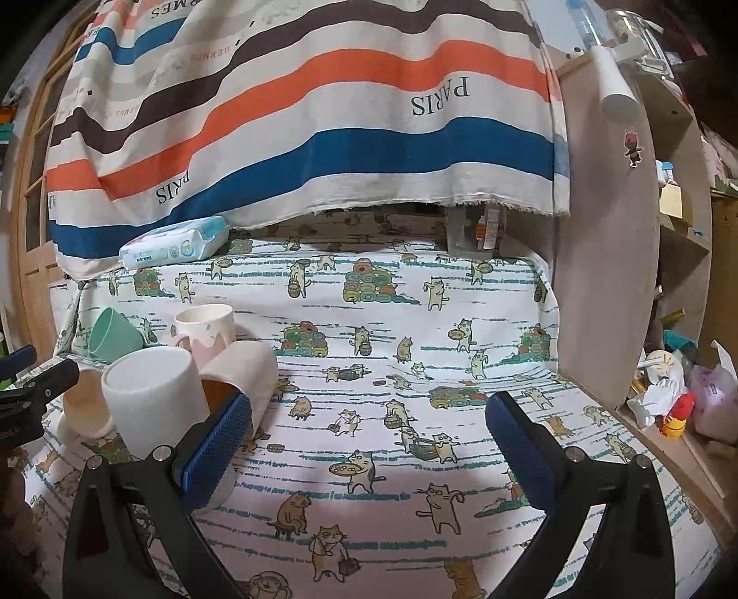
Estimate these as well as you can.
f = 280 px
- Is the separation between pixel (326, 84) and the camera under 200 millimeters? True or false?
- false
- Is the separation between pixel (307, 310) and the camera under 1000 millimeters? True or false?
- true
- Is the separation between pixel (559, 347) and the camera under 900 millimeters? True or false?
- true
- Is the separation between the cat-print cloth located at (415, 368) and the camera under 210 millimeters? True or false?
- false
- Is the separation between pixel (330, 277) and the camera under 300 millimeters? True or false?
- false
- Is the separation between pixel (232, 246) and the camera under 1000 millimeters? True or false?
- true
